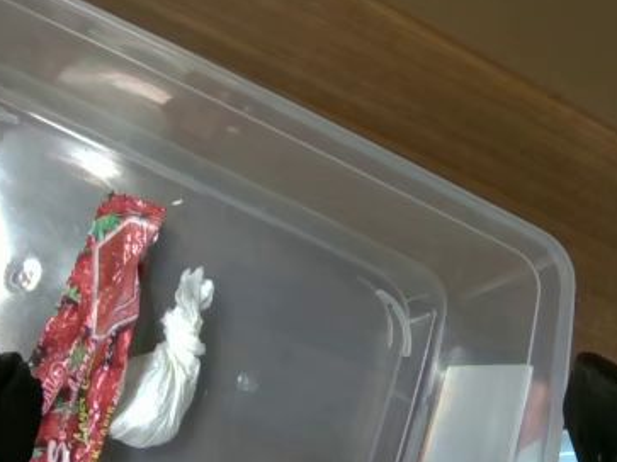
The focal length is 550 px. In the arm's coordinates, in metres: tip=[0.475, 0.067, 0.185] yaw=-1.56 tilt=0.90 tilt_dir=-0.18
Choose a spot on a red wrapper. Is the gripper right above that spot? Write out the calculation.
Red wrapper: at (82, 350)
Where the gripper would land: (207, 416)
Offset right in the picture ≈ -0.058 m
Offset up in the picture ≈ 0.025 m
Picture right, in the arm's axes = (cos(yaw), sin(yaw)) = (cos(-1.56), sin(-1.56)) = (0.011, -1.000)
Picture up, in the arm's axes = (-sin(yaw), cos(yaw)) = (1.000, 0.011)
Move = offset right × picture right + offset up × picture up = -0.058 × (0.011, -1.000) + 0.025 × (1.000, 0.011) = (0.024, 0.058) m
Goal = tip + move = (0.475, 0.067) + (0.024, 0.058) = (0.499, 0.125) m
Distance to move = √(0.024² + 0.058²) = 0.063 m
Lined up (within 0.02 m)? 0.063 ≥ 0.02, so no
